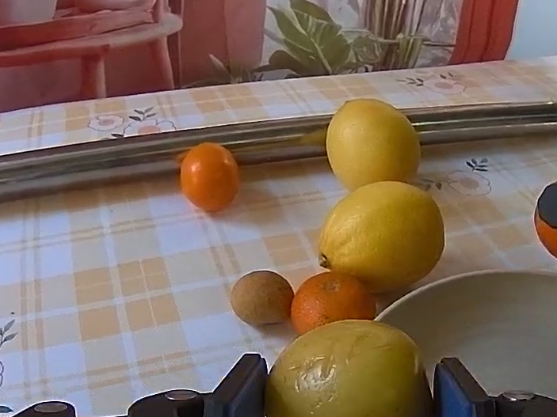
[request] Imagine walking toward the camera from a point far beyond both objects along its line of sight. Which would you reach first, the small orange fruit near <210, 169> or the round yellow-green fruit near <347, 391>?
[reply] the small orange fruit
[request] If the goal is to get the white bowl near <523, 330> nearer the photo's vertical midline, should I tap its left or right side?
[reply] right
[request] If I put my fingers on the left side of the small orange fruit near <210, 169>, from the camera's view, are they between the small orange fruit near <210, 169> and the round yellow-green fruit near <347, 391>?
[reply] no
